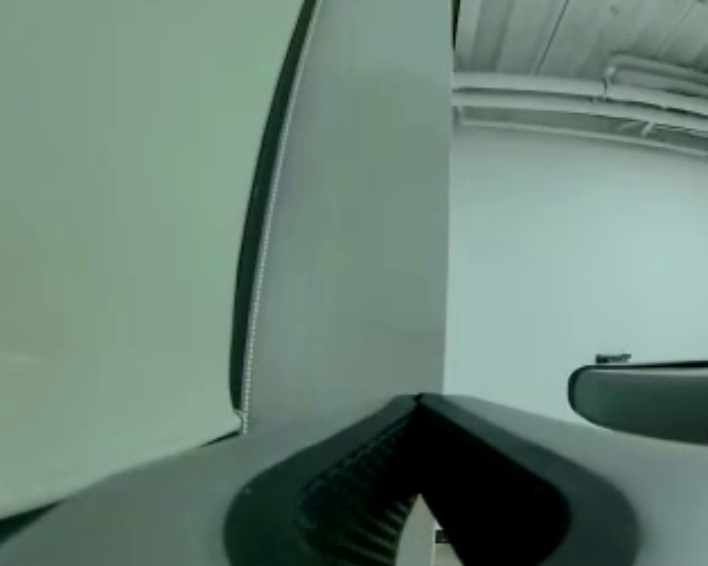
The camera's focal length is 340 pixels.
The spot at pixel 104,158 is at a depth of 181 millimeters.
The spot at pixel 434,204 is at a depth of 376 millimeters.
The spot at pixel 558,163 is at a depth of 1767 millimeters.
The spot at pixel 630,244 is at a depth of 1625 millimeters.
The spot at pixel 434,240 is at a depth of 371 millimeters.
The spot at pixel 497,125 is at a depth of 1793 millimeters.
